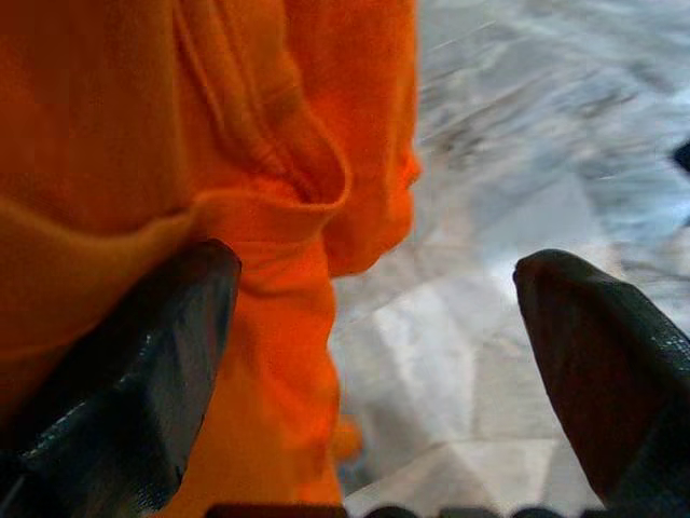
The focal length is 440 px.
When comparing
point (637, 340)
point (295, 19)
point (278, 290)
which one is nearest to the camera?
point (637, 340)

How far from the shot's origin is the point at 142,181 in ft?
0.267

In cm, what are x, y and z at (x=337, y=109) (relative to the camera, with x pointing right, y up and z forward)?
(-0.2, 3.4, 10.1)

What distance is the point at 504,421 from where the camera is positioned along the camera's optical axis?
72.9cm

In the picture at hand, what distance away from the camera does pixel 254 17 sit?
3.70 inches

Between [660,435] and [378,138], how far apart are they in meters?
0.078

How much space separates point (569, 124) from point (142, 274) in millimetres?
1240

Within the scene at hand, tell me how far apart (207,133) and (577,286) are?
0.257 ft

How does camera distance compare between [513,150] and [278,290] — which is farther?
[513,150]

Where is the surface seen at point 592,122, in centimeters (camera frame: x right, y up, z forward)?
(62.9, 34.0, 111.3)

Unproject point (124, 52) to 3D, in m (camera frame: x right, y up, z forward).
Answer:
(-0.035, 0.032, 0.068)

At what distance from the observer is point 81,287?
6.7cm

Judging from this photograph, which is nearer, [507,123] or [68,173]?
[68,173]

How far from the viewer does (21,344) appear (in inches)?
2.40

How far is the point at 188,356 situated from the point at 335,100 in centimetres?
6.4

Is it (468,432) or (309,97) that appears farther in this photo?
(468,432)

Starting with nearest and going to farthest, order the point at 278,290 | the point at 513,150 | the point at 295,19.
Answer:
1. the point at 295,19
2. the point at 278,290
3. the point at 513,150

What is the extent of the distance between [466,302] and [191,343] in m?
0.821

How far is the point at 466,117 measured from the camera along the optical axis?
1122 millimetres

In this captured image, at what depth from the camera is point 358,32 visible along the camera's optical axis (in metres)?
0.097

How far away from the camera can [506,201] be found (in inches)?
37.99

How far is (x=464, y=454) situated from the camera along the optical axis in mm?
700

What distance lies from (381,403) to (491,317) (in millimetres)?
267
